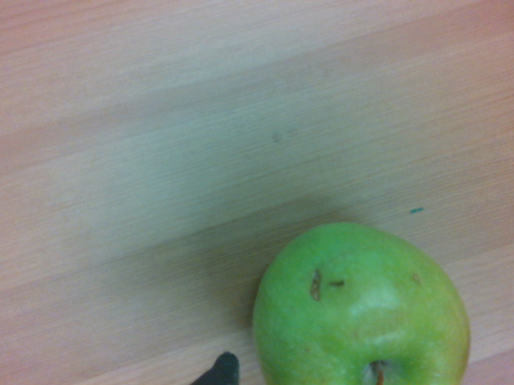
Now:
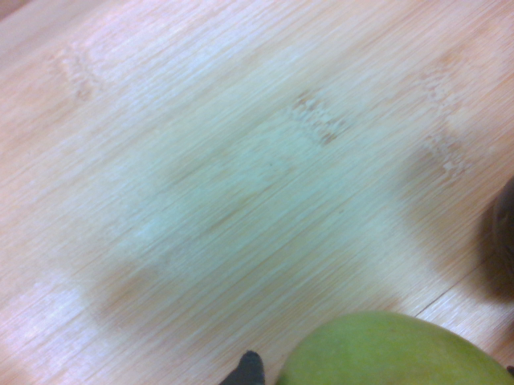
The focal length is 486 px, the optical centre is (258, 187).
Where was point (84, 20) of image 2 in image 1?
out of view
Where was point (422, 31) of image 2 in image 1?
out of view
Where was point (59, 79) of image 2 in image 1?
out of view
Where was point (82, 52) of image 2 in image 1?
out of view
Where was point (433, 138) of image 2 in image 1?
out of view
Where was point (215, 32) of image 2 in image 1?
out of view
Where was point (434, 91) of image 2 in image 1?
out of view
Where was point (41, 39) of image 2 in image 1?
out of view
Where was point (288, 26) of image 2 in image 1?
out of view
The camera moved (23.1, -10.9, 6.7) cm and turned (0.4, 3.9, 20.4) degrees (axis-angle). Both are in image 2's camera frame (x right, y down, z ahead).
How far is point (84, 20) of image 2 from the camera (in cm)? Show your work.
Match in image 1: out of view, so can't triangulate
Depth ≈ 15.0 cm
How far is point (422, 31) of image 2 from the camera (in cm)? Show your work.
Match in image 1: out of view, so can't triangulate
Depth ≈ 16.2 cm
